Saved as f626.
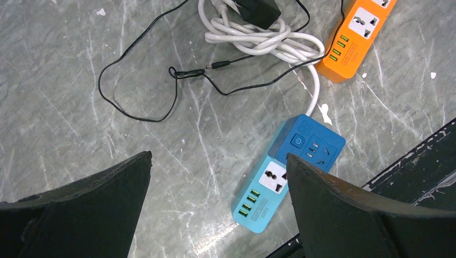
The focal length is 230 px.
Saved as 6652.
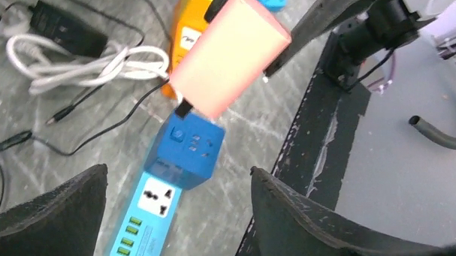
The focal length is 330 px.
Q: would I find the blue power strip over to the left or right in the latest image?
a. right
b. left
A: b. left
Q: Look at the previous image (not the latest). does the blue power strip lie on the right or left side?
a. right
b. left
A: a. right
